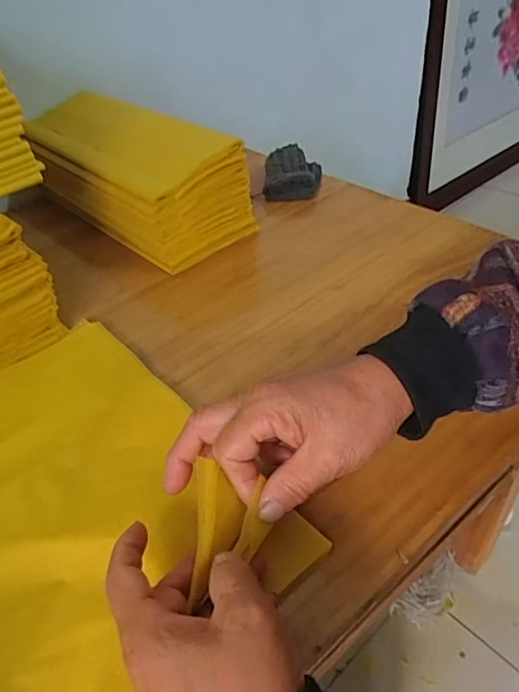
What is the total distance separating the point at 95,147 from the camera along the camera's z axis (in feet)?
1.90

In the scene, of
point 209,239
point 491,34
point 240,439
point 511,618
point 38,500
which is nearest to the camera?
point 240,439

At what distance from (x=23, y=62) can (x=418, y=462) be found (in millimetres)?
707

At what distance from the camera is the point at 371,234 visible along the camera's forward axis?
56.1cm

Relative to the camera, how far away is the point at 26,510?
315mm

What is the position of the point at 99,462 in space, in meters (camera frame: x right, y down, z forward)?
(-0.111, 0.081, 0.346)

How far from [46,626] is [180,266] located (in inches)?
14.10

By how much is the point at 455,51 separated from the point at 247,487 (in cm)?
139.2

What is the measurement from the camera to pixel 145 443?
0.36 metres

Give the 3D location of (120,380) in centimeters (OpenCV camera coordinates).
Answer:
(-11.2, 2.8, 40.8)

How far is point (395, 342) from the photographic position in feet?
0.96

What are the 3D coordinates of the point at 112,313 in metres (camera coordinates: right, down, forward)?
(-0.144, -0.031, 0.497)

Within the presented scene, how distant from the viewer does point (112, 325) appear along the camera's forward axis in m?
0.48

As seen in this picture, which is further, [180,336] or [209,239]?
[209,239]

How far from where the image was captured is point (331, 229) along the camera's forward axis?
22.63 inches

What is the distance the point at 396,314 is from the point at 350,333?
1.96 inches

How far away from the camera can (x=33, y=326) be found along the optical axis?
44.8 cm

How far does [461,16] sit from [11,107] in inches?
48.60

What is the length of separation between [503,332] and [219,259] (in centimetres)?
34.0

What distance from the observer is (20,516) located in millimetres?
312

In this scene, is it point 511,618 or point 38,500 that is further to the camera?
point 511,618

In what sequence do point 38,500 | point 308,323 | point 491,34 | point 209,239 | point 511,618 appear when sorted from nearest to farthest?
1. point 38,500
2. point 308,323
3. point 209,239
4. point 511,618
5. point 491,34
